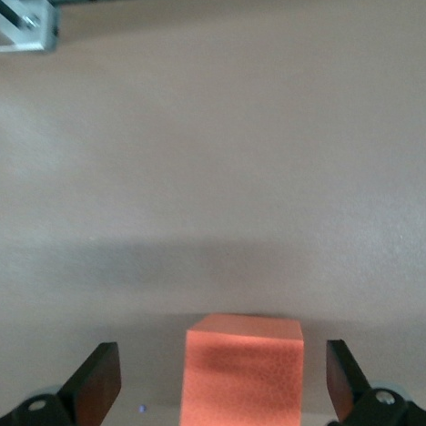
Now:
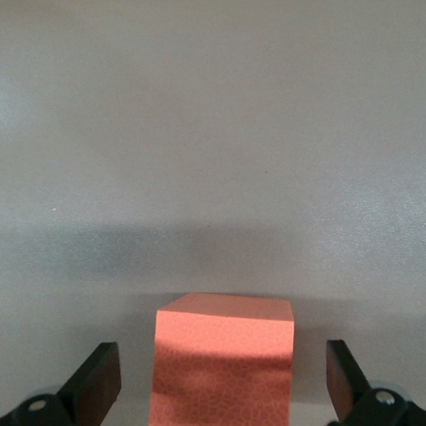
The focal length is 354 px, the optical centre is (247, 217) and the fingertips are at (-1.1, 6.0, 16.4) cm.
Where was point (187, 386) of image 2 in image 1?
[212, 395]
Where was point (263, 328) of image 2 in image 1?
[277, 346]
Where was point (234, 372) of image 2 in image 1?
[253, 384]
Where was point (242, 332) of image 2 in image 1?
[260, 349]
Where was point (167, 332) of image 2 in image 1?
[196, 350]
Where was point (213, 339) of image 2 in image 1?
[235, 355]
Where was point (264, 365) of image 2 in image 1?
[279, 378]
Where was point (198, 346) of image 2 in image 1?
[223, 361]
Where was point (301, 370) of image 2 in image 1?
[311, 384]
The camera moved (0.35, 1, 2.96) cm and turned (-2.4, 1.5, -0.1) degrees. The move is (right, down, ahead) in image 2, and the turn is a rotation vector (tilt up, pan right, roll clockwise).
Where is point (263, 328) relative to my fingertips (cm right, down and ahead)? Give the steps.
Match in image 1: (277, 346)
Lens distortion: small
Without the rotation = (277, 346) rotated by (2.4, -1.5, 0.1) degrees = (267, 329)
Disparity in x = 267 - 263 = 4 px, too small to triangulate
Depth by eye ≈ 14.8 cm
Right of the camera = (x - centre x) × depth / focal length = (263 - 247) × 14.8 / 354 = 0.7 cm
Down from the camera = (y - centre y) × depth / focal length = (328 - 217) × 14.8 / 354 = 4.6 cm
From the fingertips = (right, down, depth) - fingertips = (0.7, 4.6, 14.8) - (-1.1, 6.0, 16.4) = (1.8, -1.4, -1.6) cm
Between the fingers? maybe
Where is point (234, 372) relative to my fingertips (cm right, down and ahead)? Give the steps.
Match in image 1: (253, 384)
Lens distortion: small
Without the rotation = (253, 384) rotated by (2.4, -1.5, 0.1) degrees = (243, 366)
Disparity in x = 243 - 234 = 9 px, too small to triangulate
Depth by eye ≈ 14.6 cm
Right of the camera = (x - centre x) × depth / focal length = (234 - 247) × 14.6 / 354 = -0.5 cm
Down from the camera = (y - centre y) × depth / focal length = (372 - 217) × 14.6 / 354 = 6.4 cm
From the fingertips = (right, down, depth) - fingertips = (-0.5, 6.4, 14.6) - (-1.1, 6.0, 16.4) = (0.6, 0.4, -1.8) cm
Between the fingers? yes
